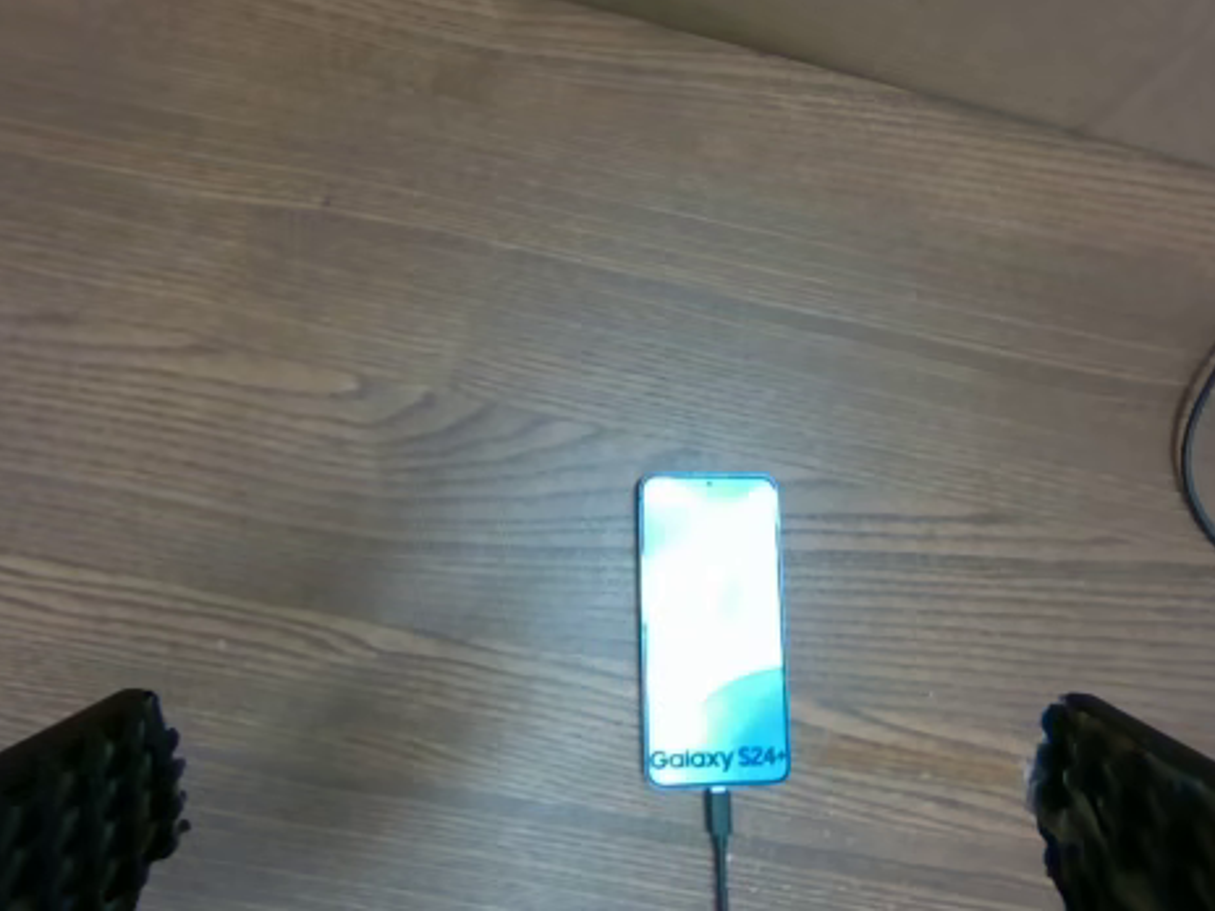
Query: I'm curious how wide the phone is.
[1] 7.3 cm
[2] 4.3 cm
Result: 1
Query: Report the longest visible dimension of the phone.
[1] 15.6 cm
[2] 8.1 cm
Result: 1
